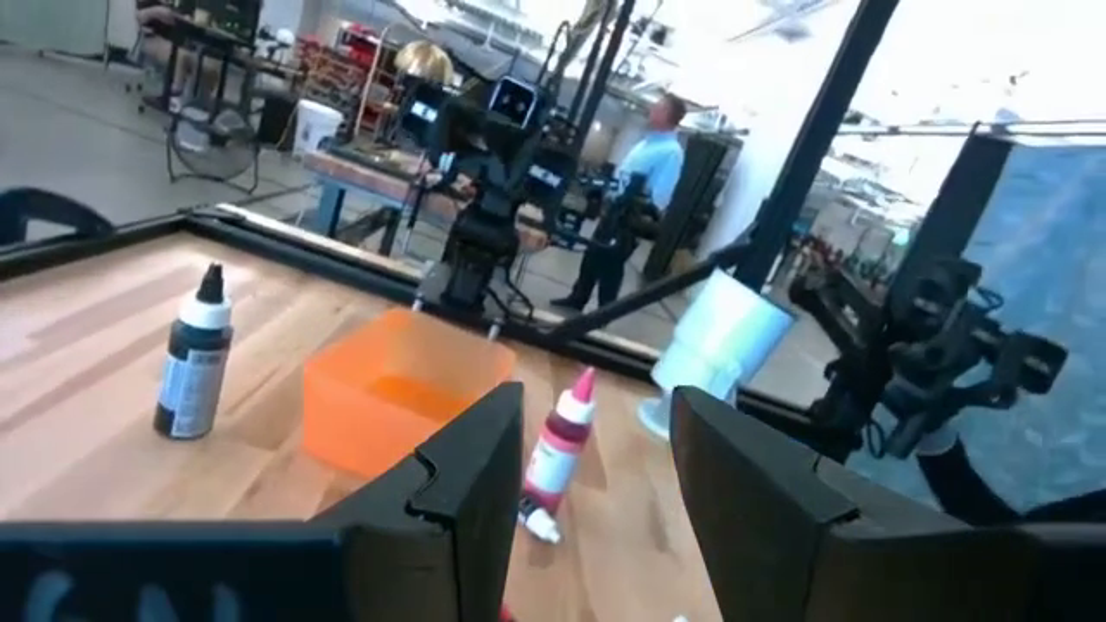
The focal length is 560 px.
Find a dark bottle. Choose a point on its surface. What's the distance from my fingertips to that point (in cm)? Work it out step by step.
Where the fingertips would meet: pixel (608, 414), depth ≈ 11.0 cm
Dark bottle: pixel (196, 353), depth ≈ 35.2 cm
Forward = object depth − fingertip depth = 35.2 − 11.0 = 24.2 cm
Right of the fingertips ≈ -23.9 cm
Down from the fingertips ≈ 0.5 cm
Distance = √(forward² + right² + down²) = √(24.2² + (-23.9)² + 0.5²) = 34.0 cm
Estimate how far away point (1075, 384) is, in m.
1.761
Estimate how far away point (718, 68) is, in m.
4.788
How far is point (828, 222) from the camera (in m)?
3.570
